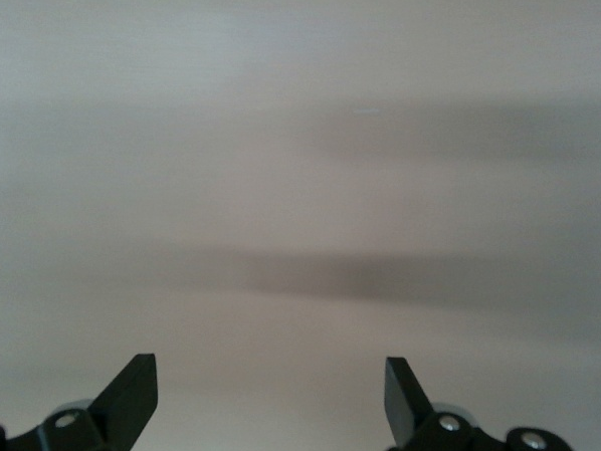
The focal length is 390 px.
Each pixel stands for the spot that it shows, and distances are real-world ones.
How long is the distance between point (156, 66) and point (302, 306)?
0.179m

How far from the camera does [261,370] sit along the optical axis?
0.295 metres

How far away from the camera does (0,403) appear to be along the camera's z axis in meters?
0.353

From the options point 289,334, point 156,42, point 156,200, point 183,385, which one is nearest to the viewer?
point 156,42

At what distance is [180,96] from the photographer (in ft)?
0.761

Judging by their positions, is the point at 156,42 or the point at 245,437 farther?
the point at 245,437

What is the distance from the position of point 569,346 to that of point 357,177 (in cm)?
17.8

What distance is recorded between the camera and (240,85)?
0.737ft

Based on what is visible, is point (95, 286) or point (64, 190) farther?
point (95, 286)

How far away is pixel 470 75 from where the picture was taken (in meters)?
0.206

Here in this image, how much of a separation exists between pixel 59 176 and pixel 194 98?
0.375 ft

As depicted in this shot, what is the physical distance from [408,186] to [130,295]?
214mm

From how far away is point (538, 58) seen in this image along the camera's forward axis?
0.651 feet

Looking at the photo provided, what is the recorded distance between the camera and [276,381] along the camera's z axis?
0.297 m

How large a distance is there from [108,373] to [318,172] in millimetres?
244

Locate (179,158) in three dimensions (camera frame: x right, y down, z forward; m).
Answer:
(-0.077, -0.043, 0.246)

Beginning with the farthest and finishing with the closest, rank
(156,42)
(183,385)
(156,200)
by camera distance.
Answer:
(183,385) → (156,200) → (156,42)

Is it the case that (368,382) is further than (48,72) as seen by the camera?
Yes

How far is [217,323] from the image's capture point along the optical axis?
287 mm

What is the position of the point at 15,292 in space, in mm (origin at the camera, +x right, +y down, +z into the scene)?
(-226, 53, 305)

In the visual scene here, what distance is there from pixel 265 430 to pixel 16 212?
0.253 meters

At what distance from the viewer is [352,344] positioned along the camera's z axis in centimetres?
27.5

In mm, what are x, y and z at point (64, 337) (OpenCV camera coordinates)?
(-192, 92, 314)
